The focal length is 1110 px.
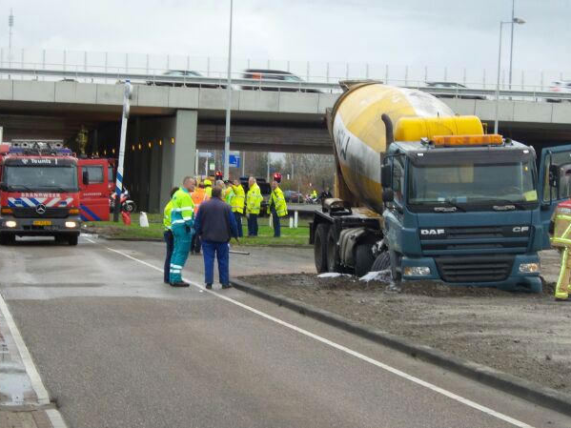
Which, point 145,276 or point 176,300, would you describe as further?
point 145,276

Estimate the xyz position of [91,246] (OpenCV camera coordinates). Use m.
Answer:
(-5.25, 0.88, 29.91)

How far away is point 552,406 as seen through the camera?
9013 millimetres

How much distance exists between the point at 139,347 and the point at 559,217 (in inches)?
320

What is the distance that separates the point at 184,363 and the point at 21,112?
172ft

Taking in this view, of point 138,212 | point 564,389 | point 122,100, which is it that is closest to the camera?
point 564,389

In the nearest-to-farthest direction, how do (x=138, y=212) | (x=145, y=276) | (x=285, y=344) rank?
(x=285, y=344)
(x=145, y=276)
(x=138, y=212)

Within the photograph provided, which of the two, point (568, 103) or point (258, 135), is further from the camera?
point (258, 135)

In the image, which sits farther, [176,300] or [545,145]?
[545,145]

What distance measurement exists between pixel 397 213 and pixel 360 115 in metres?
4.55

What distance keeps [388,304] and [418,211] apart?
1837 mm

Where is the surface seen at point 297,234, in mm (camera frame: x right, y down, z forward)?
(427, 689, 38126)

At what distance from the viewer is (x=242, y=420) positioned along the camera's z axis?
827 cm

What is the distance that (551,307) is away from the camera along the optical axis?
15.9 meters

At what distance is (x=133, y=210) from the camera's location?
209 feet

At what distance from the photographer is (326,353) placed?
11.8 m

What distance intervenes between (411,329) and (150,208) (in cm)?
5016

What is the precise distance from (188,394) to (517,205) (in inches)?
360

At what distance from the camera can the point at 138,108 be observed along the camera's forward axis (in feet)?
177

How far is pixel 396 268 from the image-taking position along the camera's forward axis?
17.6m

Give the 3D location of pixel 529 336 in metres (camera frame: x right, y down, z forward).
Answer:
(2.81, 1.40, 12.76)

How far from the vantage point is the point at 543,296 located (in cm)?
1749

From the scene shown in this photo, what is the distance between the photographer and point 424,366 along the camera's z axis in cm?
1108
